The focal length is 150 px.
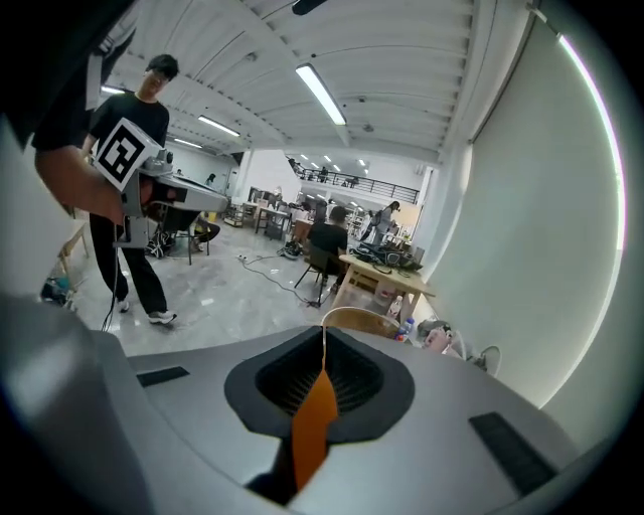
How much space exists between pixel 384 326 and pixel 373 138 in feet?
10.51

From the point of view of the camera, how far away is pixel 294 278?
7.243 feet

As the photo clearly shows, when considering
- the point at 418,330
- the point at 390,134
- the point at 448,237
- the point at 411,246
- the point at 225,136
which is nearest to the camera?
the point at 418,330

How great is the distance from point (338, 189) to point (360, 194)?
0.75 metres

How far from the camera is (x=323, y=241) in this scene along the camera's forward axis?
1630mm

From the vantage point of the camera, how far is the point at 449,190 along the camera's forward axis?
1.40m

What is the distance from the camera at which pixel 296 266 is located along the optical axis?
266.8 centimetres

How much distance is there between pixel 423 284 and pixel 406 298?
855 mm

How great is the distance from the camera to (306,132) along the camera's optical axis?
2.96 m

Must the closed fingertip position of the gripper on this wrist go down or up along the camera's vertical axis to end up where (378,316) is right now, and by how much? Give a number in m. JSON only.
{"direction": "down", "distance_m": 0.408}

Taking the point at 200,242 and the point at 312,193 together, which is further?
the point at 312,193

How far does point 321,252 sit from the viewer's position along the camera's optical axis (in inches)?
65.56

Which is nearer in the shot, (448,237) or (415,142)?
(448,237)

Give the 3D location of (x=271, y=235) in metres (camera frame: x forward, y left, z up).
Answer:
(4.091, 1.459, 0.481)

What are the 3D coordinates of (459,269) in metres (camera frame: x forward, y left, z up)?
(1.047, -1.154, -0.136)

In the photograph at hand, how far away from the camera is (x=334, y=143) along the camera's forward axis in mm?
2922

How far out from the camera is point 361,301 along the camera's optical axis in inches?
83.33

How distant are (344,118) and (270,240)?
3.00 m

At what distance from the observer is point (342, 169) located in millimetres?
4471

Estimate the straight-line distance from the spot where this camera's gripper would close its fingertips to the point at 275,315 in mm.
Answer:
1443

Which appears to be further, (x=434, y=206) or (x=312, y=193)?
(x=312, y=193)

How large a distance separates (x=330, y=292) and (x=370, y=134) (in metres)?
2.93

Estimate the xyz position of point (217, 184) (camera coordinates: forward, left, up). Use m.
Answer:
(4.590, 3.817, 2.476)

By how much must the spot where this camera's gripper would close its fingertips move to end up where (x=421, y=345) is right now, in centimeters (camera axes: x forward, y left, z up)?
(71.2, -64.9, -55.8)

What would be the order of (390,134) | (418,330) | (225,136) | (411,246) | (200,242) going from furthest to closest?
(225,136), (411,246), (390,134), (200,242), (418,330)

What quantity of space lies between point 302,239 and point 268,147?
294.5 centimetres

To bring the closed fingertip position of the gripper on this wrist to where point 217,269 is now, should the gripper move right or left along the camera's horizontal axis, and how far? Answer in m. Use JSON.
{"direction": "left", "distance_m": 1.366}
